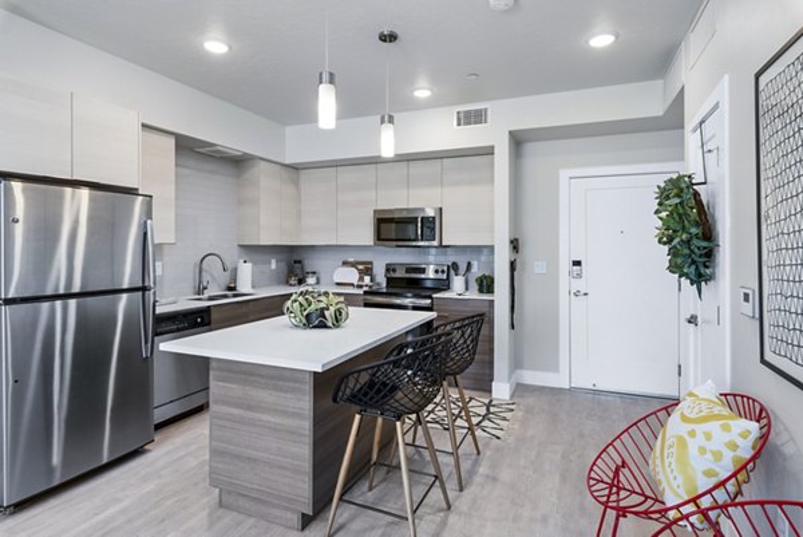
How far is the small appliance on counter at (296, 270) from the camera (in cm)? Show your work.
Edges: (296, 258), (295, 285)
Actual span ~ 32.0 cm
Span in pixels = sqrt((296 - 295)**2 + (285 - 258)**2) = 27 px
Focal length ~ 460 px
Depth = focal length * actual span / span in pixels = 460 * 32.0 / 27 = 545.2 cm
